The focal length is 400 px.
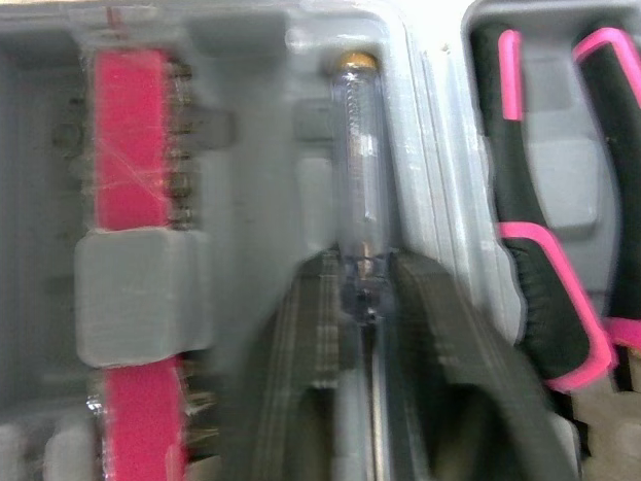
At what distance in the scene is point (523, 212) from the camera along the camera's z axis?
0.329ft

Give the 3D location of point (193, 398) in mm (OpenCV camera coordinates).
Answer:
(-30, 37, 95)

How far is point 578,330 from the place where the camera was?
0.09 metres

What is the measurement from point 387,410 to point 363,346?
1.5 cm

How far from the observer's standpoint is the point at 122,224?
0.09 metres

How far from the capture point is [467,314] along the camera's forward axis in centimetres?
6.8

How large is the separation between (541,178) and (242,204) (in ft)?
0.28

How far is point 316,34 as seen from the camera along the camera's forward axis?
3.97 inches

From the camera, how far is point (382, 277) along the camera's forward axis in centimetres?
9.3

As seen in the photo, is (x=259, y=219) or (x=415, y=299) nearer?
(x=415, y=299)

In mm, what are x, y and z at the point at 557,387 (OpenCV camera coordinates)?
(57, 36, 96)

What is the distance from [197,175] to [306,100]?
0.122 ft

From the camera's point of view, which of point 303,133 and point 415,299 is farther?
point 303,133

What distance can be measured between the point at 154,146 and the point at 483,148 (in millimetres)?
82

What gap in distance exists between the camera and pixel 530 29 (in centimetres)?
11.1

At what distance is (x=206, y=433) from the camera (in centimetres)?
9.5

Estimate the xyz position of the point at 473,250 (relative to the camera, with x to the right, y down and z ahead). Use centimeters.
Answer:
(3.7, 0.2, 9.7)

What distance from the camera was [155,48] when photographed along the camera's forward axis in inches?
3.93

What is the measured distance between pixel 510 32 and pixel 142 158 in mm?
101

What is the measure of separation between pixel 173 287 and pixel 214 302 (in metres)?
0.01
